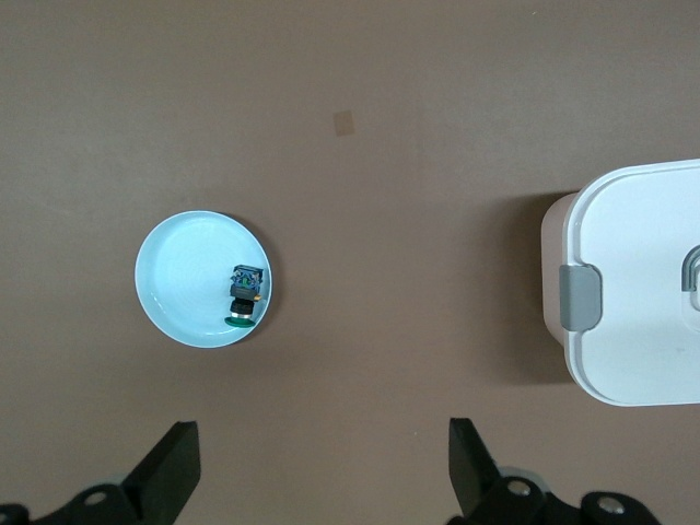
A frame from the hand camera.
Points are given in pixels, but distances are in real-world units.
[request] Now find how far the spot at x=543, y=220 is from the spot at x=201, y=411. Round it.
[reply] Around 54 cm, point to point.
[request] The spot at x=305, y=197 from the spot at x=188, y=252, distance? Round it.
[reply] My estimate is 18 cm.
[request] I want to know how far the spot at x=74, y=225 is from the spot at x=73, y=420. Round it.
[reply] I get 29 cm.
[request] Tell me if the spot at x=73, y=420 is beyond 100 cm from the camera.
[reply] No
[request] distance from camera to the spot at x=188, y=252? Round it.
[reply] Estimated at 57 cm.
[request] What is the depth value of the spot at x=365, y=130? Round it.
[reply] Maybe 54 cm.
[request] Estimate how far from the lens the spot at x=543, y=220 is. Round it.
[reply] It's 54 cm away.
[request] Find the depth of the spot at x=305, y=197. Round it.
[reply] The spot at x=305, y=197 sits about 56 cm away.
